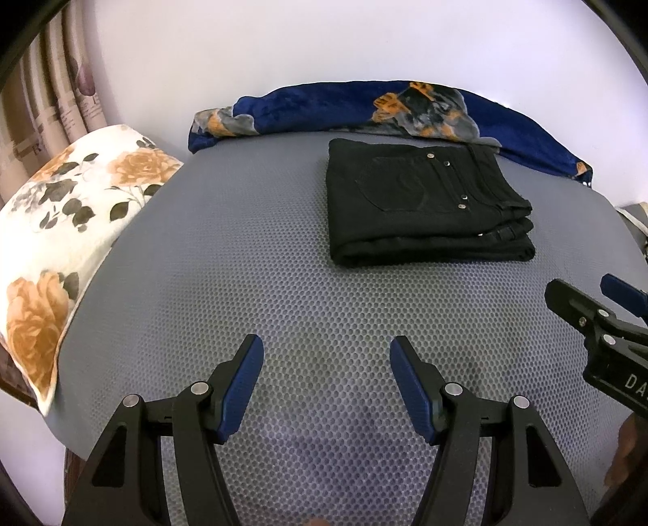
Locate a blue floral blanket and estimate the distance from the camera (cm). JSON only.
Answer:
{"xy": [365, 109], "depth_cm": 41.2}

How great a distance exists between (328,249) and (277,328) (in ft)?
0.324

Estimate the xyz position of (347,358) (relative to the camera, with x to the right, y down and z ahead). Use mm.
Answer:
(18, 76, 187)

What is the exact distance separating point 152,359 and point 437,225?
31.5cm

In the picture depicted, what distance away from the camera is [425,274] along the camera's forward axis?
23.2 centimetres

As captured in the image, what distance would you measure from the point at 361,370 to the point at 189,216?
310 millimetres

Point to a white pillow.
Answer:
(61, 210)

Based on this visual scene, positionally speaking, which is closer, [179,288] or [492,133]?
[179,288]

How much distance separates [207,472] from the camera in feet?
0.129

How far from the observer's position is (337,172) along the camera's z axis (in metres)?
0.304

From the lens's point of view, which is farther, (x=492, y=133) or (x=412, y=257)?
(x=492, y=133)

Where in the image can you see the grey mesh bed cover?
(243, 263)

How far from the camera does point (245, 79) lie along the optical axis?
466 mm

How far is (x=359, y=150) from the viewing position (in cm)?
32.6

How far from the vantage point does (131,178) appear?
1.267 ft

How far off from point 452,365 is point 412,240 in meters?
0.119

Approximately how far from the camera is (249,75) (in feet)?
1.505

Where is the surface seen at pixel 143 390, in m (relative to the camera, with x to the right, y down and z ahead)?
(-0.173, 0.118, 0.170)

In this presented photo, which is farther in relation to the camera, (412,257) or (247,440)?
(412,257)

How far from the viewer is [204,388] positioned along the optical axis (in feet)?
0.231
